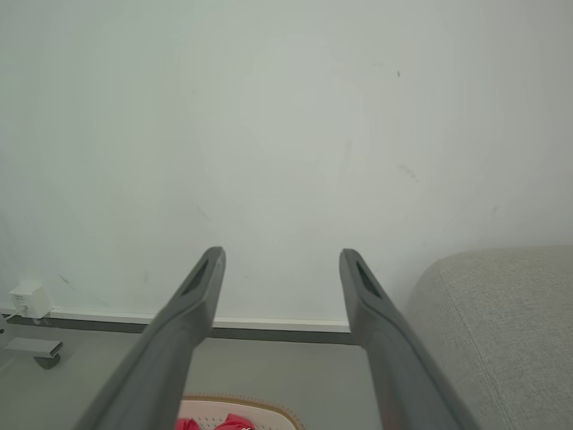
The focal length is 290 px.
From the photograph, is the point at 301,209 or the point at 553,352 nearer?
the point at 553,352

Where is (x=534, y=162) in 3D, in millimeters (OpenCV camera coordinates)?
(436, -94, 508)

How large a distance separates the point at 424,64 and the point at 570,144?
0.290 m

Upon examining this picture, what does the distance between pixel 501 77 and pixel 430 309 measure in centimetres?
38.7

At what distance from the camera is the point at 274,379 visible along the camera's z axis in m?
0.654

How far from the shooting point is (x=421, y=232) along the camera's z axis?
23.30 inches

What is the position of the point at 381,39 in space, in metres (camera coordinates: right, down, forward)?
(0.150, -0.281, 0.481)

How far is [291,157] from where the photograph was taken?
0.579 metres

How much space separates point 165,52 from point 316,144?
321mm

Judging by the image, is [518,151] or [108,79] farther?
[108,79]

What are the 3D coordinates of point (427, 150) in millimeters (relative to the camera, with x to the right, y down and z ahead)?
(252, -115, 532)

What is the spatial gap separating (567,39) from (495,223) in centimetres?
31.1

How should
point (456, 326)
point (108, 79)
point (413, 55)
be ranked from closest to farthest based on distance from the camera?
point (456, 326), point (413, 55), point (108, 79)

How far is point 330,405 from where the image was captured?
58.1 centimetres

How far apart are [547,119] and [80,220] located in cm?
100.1

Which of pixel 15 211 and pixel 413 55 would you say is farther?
pixel 15 211

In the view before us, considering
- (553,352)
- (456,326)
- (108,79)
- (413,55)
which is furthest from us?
(108,79)

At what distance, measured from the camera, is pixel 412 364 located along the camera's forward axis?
0.208ft

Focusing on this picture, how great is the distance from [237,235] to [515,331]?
1.713 ft

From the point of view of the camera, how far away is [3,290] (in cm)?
87.7

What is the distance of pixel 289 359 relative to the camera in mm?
705

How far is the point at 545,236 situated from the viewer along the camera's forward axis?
1.809 ft

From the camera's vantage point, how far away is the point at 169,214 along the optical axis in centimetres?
67.3
